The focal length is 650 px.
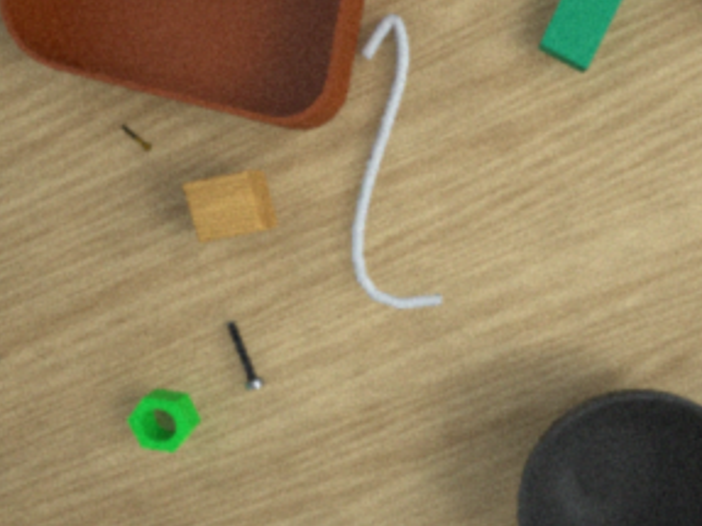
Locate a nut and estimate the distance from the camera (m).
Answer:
(150, 424), 0.406 m

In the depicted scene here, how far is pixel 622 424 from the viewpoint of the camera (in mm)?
360

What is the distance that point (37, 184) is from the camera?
405mm

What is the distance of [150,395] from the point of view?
15.64 inches

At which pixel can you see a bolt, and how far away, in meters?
(245, 358), 0.390 meters

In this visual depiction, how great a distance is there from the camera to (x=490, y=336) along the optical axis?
14.66 inches

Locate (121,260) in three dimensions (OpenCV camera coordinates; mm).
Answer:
(-126, 4, 403)

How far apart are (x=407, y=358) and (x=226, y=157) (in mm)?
148

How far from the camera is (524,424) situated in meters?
0.375

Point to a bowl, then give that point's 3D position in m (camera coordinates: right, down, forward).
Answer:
[637,497], at (0.176, 0.145, 0.364)

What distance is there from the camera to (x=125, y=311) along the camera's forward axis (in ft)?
1.334

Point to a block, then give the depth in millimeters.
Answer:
[231,204], 354 millimeters

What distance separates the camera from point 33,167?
0.404 metres

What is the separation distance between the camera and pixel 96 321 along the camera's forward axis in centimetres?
41.0

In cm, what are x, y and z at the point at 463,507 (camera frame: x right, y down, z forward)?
(7.1, 15.5, 38.8)
